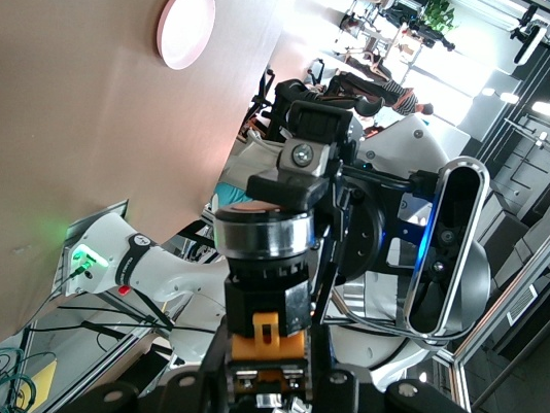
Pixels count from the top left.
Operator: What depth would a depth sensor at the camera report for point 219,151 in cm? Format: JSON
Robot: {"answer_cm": 150.6}
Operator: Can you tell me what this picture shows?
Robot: It shows a sideways view of robot equipment beside a table in a bright indoor workspace, with people in the background.
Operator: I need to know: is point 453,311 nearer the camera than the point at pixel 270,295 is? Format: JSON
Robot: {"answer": false}
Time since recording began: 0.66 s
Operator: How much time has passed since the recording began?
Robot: 0.66 s
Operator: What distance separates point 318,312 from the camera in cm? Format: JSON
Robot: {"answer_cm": 18.8}
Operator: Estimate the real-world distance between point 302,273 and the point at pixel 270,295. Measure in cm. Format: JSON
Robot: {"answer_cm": 1.6}
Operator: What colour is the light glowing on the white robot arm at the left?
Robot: The light is green.
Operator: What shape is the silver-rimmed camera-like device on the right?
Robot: A long rounded oval
